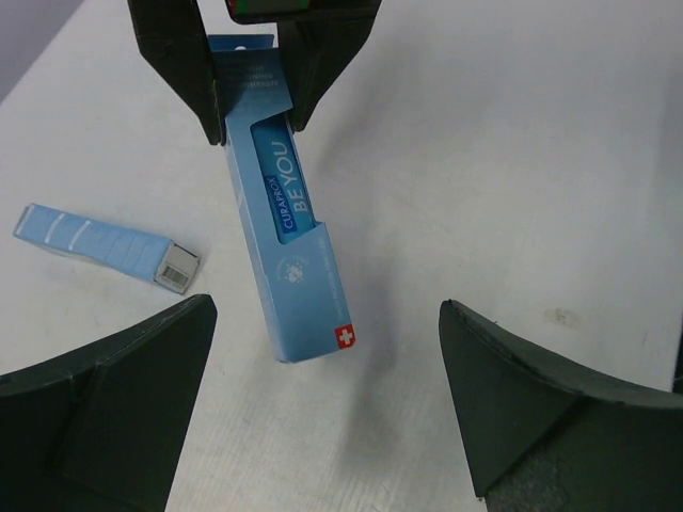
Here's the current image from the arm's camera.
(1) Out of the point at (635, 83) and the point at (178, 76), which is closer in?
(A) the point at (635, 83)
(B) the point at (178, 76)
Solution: B
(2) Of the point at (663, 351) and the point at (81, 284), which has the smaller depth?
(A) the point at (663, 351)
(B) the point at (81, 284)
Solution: A
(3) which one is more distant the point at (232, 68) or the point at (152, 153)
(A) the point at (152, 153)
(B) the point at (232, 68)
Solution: A
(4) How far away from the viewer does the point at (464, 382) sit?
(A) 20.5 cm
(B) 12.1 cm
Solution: B
